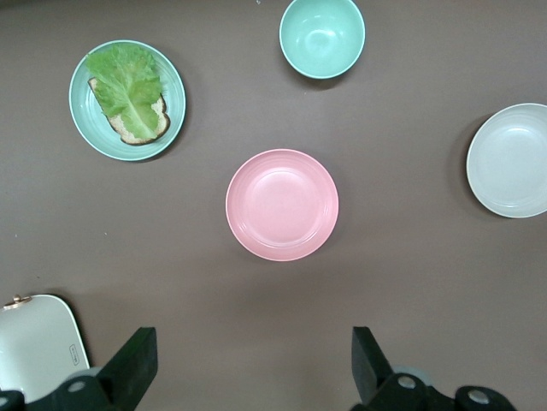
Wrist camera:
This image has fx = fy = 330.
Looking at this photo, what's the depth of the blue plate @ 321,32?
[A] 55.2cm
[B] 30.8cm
[A]
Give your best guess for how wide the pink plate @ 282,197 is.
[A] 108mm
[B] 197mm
[B]
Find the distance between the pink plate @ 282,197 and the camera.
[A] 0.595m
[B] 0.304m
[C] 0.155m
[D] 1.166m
[A]
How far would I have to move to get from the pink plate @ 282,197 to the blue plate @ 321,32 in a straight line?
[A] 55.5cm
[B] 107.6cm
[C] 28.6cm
[C]
